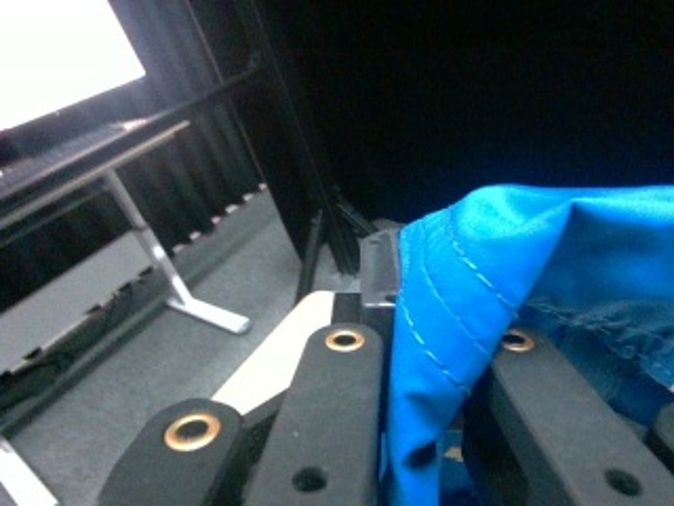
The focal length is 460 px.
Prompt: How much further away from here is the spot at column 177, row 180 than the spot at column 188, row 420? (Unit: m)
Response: Approximately 2.194 m.

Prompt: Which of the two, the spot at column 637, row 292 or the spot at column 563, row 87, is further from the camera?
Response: The spot at column 563, row 87.

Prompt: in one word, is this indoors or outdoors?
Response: indoors

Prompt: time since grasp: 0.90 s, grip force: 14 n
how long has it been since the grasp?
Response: it's been 0.90 s since the grasp.

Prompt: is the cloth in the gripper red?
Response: no, the cloth is blue.

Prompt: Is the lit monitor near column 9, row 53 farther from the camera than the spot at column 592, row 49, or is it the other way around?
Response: The lit monitor near column 9, row 53.

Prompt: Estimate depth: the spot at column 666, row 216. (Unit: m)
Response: Approximately 0.064 m.

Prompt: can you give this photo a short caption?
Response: gripper holding blue stitched fabric

